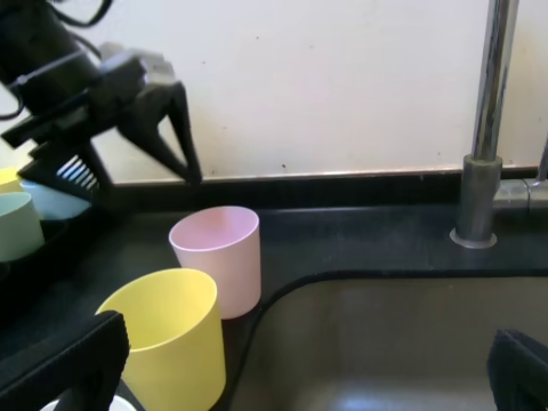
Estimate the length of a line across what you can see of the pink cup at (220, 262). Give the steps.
Real size: about 7.2 cm
Endpoints: (180, 264), (260, 261)
Apparent size = sqrt((260 - 180)^2 + (264 - 261)^2) = 80 px
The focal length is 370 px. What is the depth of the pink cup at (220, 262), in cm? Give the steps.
Depth = focal length * real size / apparent size = 370 * 7.2 / 80 = 33.3 cm
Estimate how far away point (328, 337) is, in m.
0.359
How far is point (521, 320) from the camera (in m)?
0.352
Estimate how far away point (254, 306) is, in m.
0.360
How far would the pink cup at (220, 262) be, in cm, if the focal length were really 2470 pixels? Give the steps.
Depth = focal length * real size / apparent size = 2470 * 7.2 / 80 = 222.3 cm
